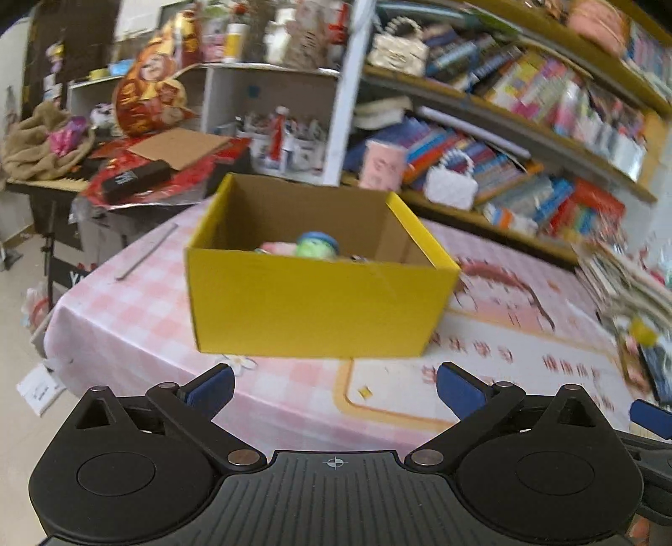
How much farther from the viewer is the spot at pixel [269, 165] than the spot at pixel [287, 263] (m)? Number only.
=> 0.609
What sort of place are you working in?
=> You are in a cluttered room, at a table with shelves of books and other items behind it.
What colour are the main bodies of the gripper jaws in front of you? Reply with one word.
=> Black
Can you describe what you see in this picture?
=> An open yellow box with a few small items inside stands on a table covered with a pink and white cloth, with crowded shelves behind it and a black gripper in front.
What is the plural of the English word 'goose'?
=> The plural of 'goose' is 'geese'.
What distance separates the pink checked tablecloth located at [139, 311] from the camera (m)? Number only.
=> 0.321
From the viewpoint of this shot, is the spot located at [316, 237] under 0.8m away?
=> Yes
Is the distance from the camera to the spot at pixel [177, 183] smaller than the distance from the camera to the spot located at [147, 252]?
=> No
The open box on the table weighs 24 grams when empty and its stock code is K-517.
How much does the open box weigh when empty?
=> 24 grams
